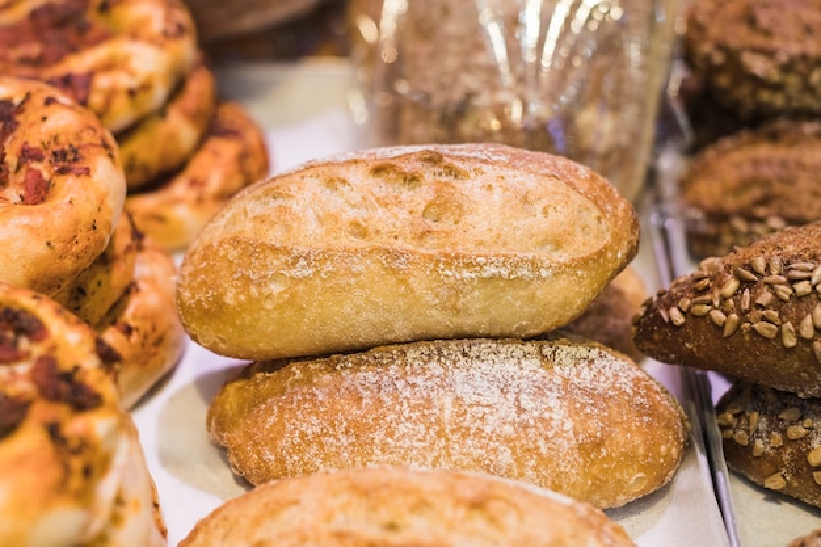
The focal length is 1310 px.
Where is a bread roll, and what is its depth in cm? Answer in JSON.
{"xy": [459, 417], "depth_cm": 45.0}
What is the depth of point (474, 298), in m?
0.455
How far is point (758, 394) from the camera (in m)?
0.485
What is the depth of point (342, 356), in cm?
47.5
